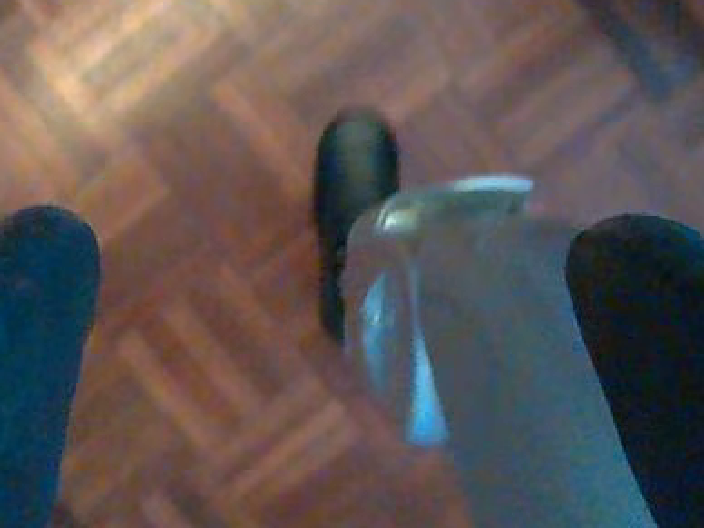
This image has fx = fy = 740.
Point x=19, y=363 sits 67 mm from the camera.
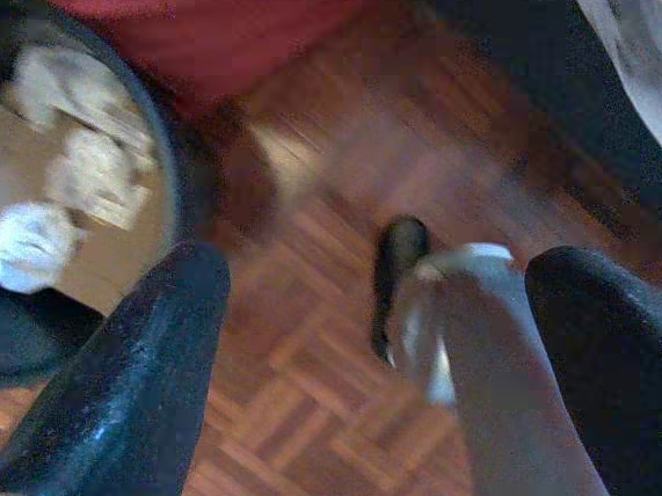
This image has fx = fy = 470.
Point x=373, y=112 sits 596 mm from the camera.
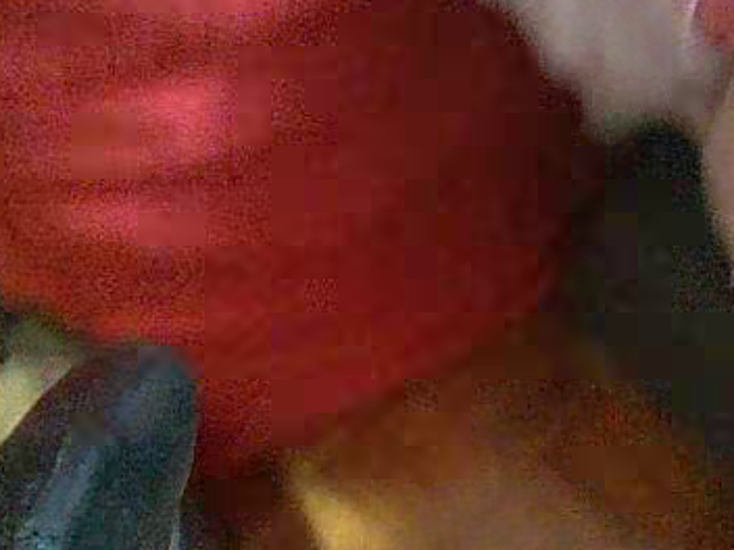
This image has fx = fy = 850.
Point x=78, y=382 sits 85 mm from the camera.
